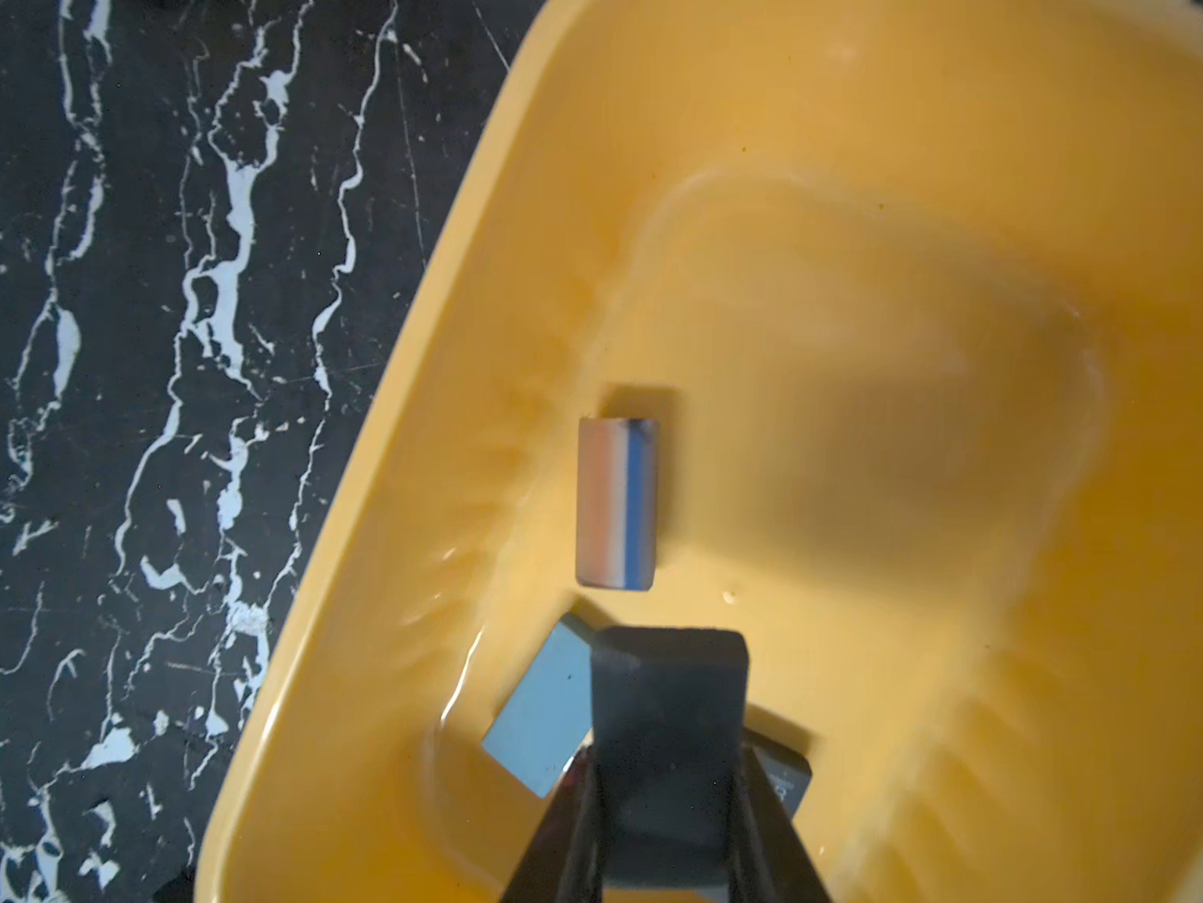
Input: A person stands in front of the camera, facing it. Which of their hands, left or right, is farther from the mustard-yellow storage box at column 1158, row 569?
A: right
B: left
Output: A
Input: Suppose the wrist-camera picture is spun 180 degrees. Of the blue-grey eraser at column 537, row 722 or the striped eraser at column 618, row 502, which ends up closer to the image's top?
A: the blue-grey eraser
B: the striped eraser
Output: A
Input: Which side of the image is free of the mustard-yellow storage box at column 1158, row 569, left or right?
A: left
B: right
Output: A
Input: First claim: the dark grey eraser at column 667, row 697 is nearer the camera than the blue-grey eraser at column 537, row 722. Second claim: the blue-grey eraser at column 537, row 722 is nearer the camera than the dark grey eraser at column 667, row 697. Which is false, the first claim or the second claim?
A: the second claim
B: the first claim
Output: A
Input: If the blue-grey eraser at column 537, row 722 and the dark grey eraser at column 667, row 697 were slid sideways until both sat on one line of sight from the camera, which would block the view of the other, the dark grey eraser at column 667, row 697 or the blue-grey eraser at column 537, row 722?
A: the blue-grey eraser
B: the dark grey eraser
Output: B
